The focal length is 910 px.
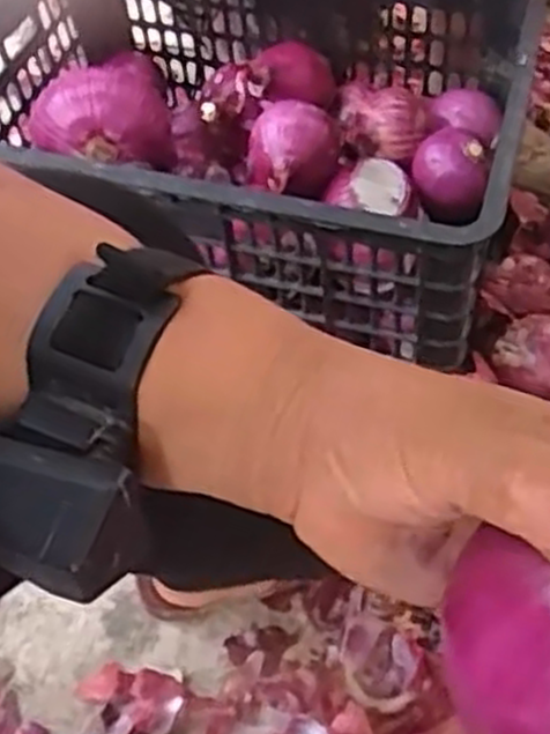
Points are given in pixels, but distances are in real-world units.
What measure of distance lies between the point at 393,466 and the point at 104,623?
59.6 cm

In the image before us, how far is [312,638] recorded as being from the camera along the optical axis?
742 millimetres

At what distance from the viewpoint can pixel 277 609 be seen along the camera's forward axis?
30.08 inches

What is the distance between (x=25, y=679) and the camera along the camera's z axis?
761 mm

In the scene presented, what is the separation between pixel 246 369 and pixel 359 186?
1.725 feet

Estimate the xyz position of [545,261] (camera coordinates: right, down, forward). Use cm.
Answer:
(26.9, -10.4, 86.7)

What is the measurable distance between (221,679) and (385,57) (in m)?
0.59

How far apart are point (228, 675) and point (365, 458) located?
21.63 inches

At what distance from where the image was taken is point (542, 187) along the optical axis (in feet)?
3.17

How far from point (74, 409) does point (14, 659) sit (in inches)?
21.47

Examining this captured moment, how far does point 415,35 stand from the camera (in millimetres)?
854

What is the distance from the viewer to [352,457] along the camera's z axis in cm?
24.1

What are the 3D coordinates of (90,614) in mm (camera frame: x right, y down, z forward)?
(-141, 192, 781)

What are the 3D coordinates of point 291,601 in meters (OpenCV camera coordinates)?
(0.018, 0.186, 0.767)

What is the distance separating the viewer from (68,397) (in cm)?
28.3

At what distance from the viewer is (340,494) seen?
0.821 ft

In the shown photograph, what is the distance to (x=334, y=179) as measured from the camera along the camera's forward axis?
0.77m
